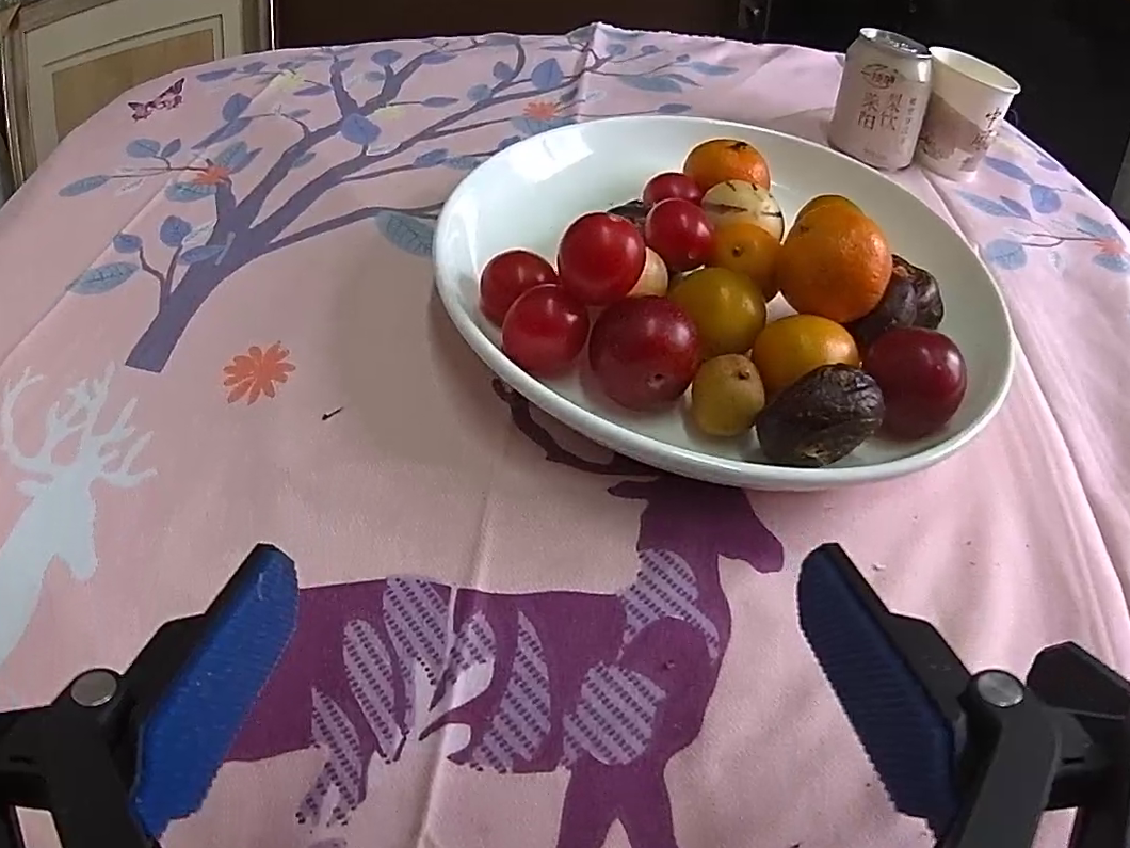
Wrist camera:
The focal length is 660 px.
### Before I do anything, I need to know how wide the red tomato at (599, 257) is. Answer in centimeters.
2.9cm

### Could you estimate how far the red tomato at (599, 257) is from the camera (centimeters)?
21.2cm

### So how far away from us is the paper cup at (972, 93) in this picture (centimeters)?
34.6cm

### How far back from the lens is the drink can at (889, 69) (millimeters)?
352mm

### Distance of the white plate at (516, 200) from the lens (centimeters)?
31.0cm

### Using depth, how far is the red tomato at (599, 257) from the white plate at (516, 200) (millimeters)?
112mm

